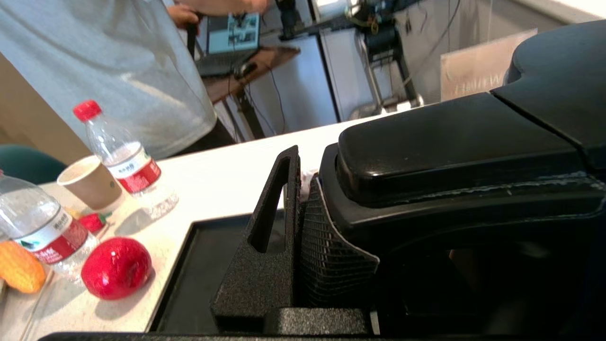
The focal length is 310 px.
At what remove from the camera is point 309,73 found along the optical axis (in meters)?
1.696

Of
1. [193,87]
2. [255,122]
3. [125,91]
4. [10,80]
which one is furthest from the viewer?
[10,80]

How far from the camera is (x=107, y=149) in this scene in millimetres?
457

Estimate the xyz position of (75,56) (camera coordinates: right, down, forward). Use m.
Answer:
(-0.466, -0.242, 0.617)

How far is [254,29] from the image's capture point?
4.340ft

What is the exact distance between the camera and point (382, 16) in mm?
1169

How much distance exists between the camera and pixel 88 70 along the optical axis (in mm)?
638

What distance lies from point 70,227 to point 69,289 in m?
0.111

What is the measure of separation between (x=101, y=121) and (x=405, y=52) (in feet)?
4.627

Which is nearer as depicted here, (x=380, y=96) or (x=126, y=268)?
(x=126, y=268)

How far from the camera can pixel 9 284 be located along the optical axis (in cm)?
46.7

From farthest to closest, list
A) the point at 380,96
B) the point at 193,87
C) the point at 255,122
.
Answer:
the point at 255,122 → the point at 380,96 → the point at 193,87

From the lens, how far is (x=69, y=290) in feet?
1.487

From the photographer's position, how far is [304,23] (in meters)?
1.304

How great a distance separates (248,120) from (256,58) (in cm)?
32.9

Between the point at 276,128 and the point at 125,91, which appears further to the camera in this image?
the point at 276,128

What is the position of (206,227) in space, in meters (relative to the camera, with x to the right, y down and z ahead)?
(-0.148, 0.080, 0.468)

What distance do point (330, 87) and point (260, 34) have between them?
1.767ft

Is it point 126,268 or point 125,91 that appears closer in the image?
point 126,268

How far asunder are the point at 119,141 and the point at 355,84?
4.818 ft

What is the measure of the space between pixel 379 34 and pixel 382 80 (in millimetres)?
225

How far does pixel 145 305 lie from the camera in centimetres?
39.9

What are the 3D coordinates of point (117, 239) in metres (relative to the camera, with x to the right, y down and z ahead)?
(-0.248, 0.086, 0.406)
